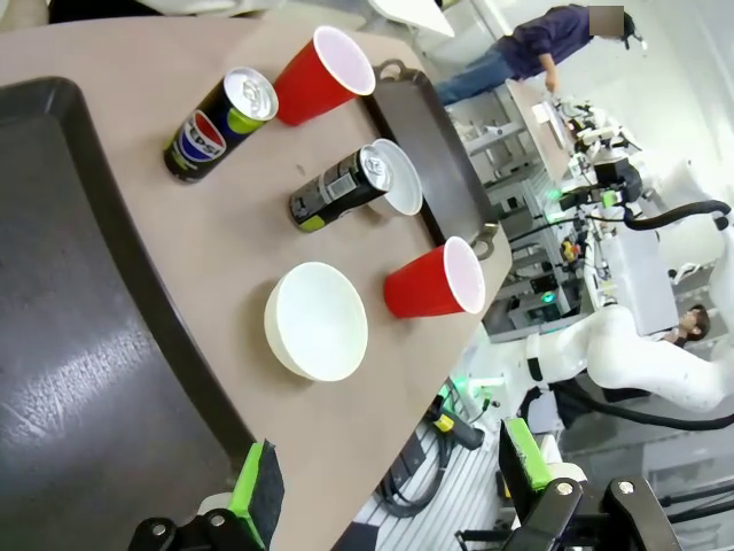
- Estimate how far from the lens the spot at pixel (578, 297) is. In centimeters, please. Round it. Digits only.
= 200
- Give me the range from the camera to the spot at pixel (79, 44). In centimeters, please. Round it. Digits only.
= 28
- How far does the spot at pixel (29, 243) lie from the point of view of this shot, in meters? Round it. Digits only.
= 0.23
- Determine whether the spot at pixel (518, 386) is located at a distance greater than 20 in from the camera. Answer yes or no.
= Yes
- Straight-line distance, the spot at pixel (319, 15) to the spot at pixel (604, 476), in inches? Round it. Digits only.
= 150
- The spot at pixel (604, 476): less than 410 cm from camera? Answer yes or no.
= Yes
